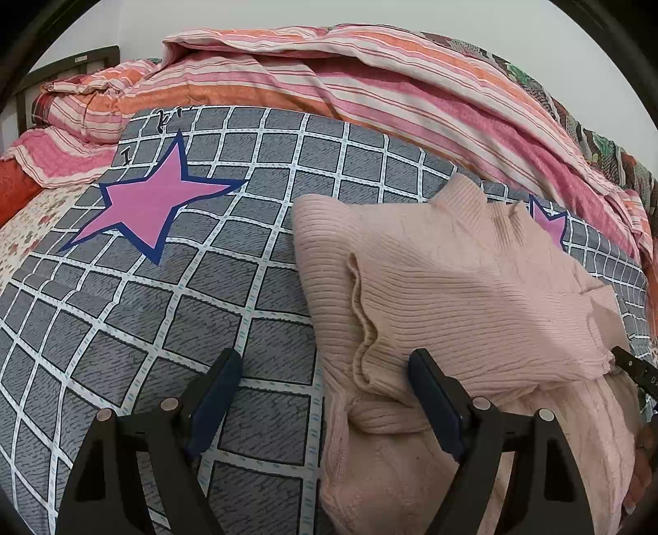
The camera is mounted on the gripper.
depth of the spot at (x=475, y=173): 9.8in
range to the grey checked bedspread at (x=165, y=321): 4.4in
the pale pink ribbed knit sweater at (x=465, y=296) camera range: 5.1in
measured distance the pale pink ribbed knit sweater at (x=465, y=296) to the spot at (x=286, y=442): 4.7in
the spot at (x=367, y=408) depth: 3.5in
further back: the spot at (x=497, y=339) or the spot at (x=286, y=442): the spot at (x=497, y=339)
